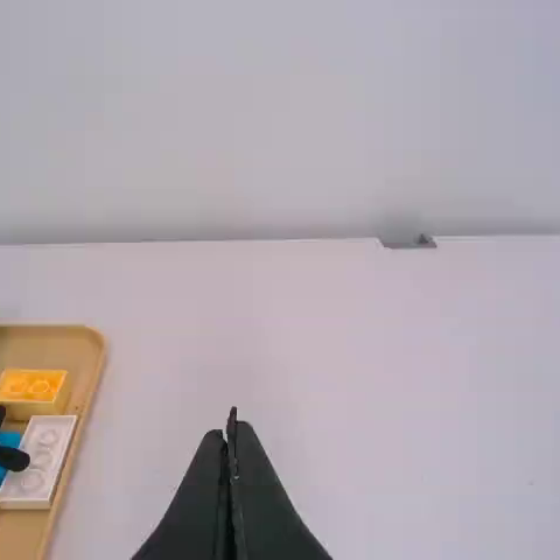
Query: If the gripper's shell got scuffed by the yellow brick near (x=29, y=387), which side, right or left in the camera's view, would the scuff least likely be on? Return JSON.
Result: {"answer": "right"}
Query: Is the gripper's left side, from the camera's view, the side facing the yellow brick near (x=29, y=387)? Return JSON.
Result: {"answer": "yes"}
